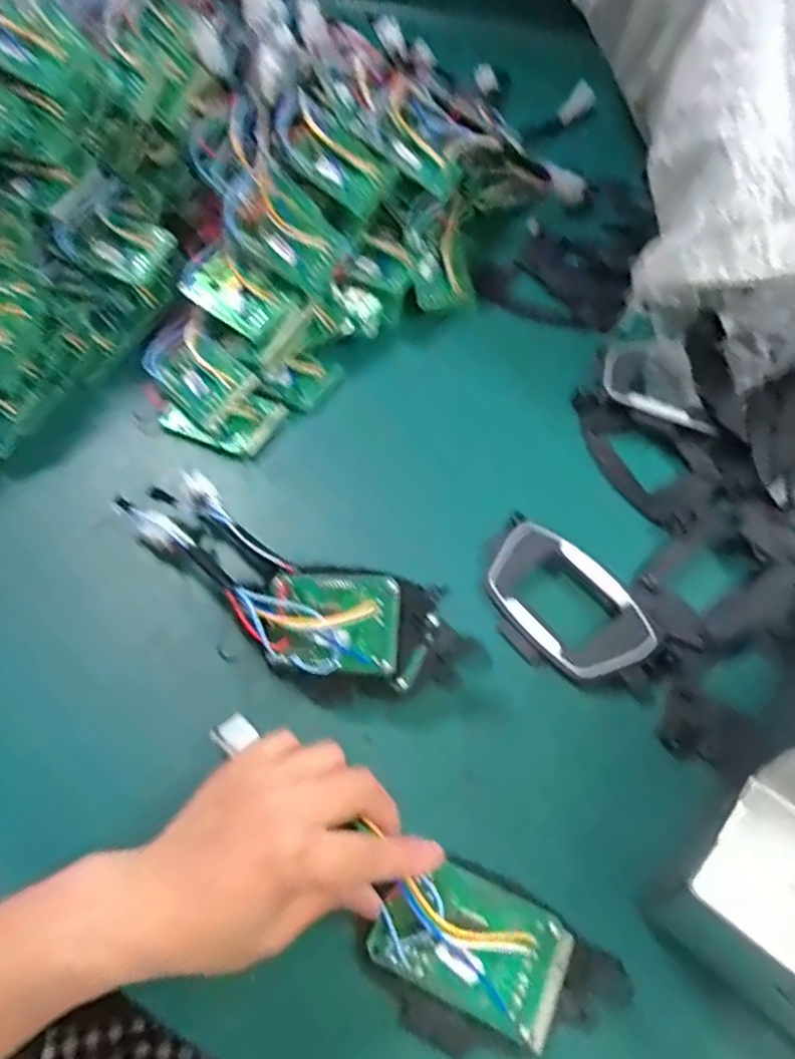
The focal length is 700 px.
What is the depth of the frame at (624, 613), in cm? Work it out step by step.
Opposite edges: (497, 545), (645, 660)
Physical size ≈ 10.6 cm
Size in the image = √((645 - 497)² + (660 - 545)²) = 187 px
Depth = focal length · physical size / size in the image = 700 · 10.6 / 187 = 39.7 cm
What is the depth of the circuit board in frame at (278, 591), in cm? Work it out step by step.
Opposite edges: (115, 497), (461, 662)
Physical size ≈ 21.8 cm
Size in the image = √((461 - 115)² + (662 - 497)²) = 383 px
Depth = focal length · physical size / size in the image = 700 · 21.8 / 383 = 39.8 cm
